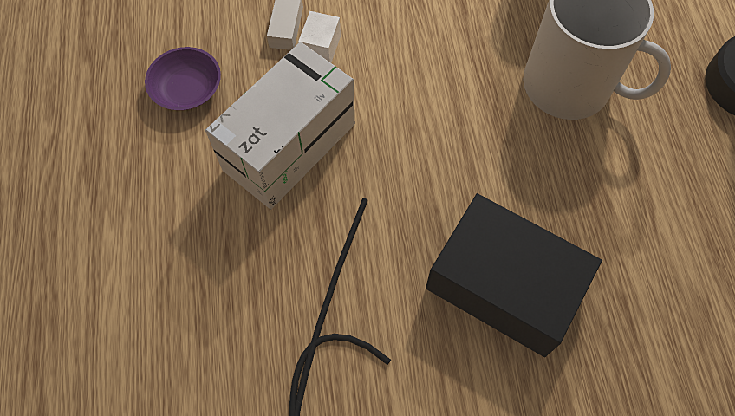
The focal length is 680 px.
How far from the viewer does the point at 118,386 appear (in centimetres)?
57.8

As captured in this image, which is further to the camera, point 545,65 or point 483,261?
point 545,65

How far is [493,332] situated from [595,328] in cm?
8.9

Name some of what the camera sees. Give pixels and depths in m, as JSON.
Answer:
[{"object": "block", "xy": [321, 34], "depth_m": 0.689}, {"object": "box", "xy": [283, 124], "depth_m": 0.590}, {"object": "mug", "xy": [584, 68], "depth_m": 0.606}]

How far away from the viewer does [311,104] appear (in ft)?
1.964

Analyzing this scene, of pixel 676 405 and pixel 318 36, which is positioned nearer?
pixel 676 405

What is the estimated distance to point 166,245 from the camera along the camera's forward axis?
0.630 meters

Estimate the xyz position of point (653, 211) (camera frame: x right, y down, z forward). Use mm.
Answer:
(268, 3, 642)

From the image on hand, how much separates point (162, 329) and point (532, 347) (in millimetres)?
320

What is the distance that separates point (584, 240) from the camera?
24.83 inches

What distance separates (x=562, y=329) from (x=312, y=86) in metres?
0.296

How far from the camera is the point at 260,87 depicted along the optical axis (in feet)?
1.987

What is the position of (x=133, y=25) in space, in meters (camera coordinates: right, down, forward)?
(-0.250, -0.195, 0.732)

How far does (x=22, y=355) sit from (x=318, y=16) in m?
0.421

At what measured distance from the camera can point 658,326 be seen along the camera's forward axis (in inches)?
23.54

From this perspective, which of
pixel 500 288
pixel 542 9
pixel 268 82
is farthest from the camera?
pixel 542 9

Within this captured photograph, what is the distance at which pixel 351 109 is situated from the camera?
0.650m

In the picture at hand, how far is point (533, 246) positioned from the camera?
1.870 feet
